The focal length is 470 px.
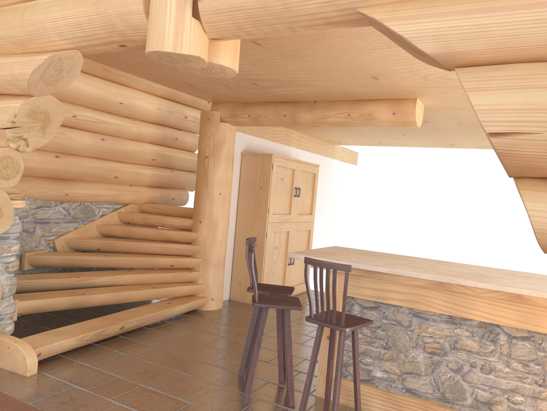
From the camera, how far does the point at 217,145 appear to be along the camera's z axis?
6936 mm

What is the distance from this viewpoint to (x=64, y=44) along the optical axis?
3.65m

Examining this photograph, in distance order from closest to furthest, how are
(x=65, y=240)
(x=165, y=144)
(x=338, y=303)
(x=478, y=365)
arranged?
(x=478, y=365) < (x=338, y=303) < (x=65, y=240) < (x=165, y=144)

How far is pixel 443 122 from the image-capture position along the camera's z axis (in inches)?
273

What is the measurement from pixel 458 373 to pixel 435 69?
263 centimetres

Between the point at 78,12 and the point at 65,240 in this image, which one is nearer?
the point at 78,12

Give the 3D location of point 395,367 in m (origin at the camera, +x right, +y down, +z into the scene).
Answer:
(1.02, 1.37, 3.99)

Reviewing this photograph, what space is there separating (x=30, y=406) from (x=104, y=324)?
161 centimetres

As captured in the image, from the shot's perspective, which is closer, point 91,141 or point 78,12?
point 78,12

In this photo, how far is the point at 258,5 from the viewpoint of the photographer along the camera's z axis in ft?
8.96

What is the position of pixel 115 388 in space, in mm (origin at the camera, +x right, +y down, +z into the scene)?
(-1356, 1567, 4069)

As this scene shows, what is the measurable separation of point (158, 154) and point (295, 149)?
285cm

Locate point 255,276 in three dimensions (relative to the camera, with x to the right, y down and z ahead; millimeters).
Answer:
(-161, 643, 4269)

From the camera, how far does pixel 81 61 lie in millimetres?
3794

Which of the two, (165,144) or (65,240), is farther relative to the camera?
(165,144)

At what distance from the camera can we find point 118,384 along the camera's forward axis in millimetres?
4152

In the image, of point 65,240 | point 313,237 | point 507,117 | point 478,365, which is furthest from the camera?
point 313,237

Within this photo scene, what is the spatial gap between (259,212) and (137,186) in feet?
6.44

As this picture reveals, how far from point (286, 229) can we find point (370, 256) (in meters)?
3.45

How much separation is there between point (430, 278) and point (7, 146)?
12.2 ft

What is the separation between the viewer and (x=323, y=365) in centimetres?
424

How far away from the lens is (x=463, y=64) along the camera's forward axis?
229 cm

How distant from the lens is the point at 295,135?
9312 millimetres
